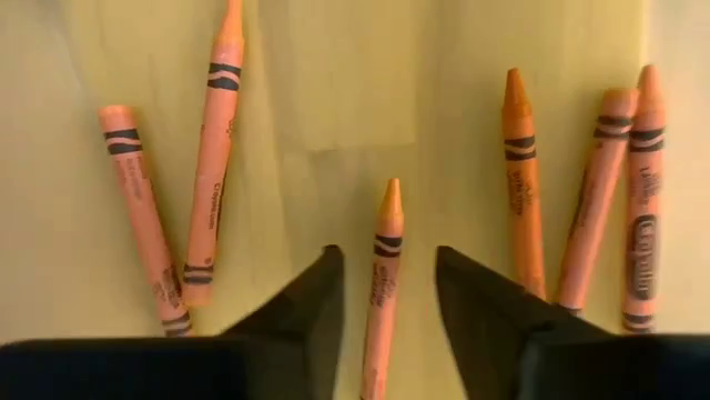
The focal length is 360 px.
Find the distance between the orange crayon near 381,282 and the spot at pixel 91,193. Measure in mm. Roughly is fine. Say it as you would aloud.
ninety-seven millimetres
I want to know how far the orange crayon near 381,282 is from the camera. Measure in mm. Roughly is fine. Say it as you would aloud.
one hundred sixteen millimetres
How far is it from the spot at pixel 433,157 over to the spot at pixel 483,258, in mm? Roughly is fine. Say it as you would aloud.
thirty-eight millimetres
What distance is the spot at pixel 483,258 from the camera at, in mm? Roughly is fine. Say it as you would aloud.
one hundred twenty millimetres
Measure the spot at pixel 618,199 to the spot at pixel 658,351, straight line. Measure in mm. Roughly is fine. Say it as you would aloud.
ninety-four millimetres
